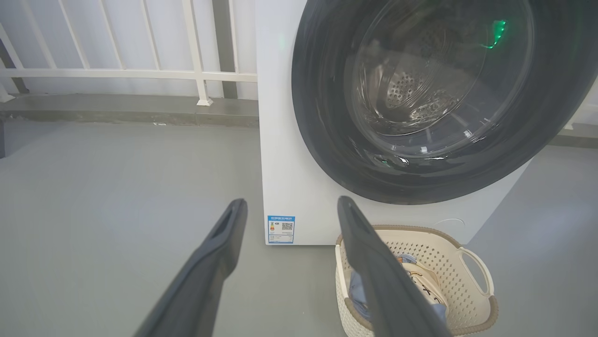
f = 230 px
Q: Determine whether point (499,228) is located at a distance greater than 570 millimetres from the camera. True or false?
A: true
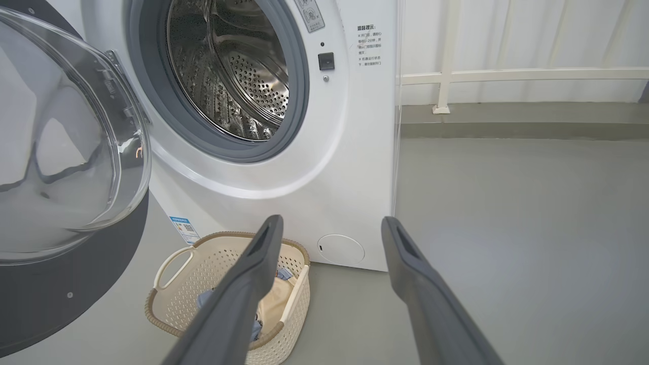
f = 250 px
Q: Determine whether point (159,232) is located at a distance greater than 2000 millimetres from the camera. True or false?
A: false
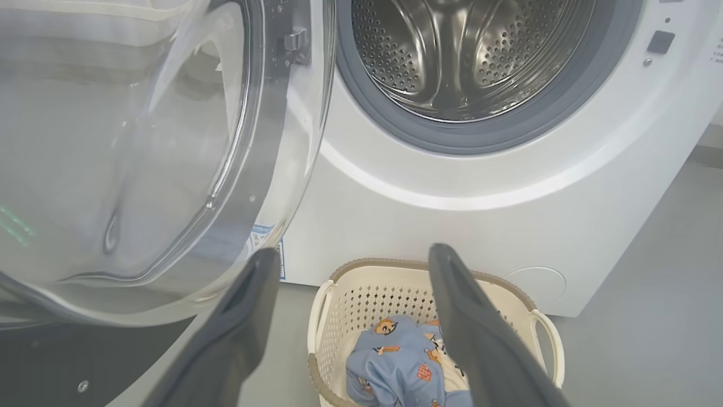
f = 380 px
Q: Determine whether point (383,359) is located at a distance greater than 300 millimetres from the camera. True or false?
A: true
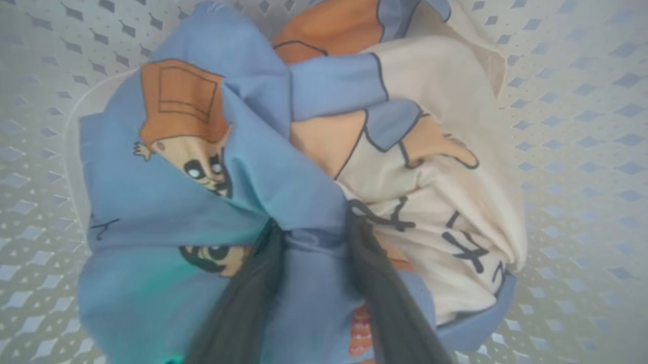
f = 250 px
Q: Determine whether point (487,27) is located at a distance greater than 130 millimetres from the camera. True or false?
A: true
